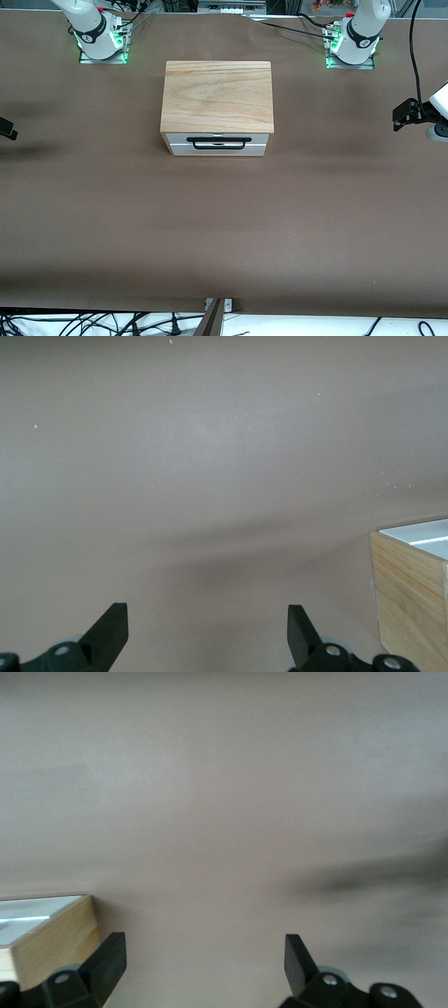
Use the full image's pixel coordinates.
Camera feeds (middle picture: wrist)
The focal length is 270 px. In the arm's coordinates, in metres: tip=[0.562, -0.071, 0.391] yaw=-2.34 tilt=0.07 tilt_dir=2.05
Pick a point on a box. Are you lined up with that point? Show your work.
Box: pixel (414, 588)
Going straight down, the gripper lands at: (226, 507)
Error right in the image ≈ 0.311 m
Error up in the image ≈ -0.120 m
Image right, in the arm's axes = (cos(yaw), sin(yaw)) = (cos(-2.34), sin(-2.34)) = (-0.696, -0.718)
Image up, in the arm's axes = (-sin(yaw), cos(yaw)) = (0.718, -0.696)
Move = error right × image right + error up × image up = 0.311 × (-0.696, -0.718) + (-0.120) × (0.718, -0.696) = (-0.303, -0.140) m
Target = tip + move = (0.562, -0.071) + (-0.303, -0.140) = (0.259, -0.211) m
Length of the move = √((-0.303)² + (-0.140)²) = 0.334 m
Lined up (within 0.02 m)? 0.334 ≥ 0.02, so no
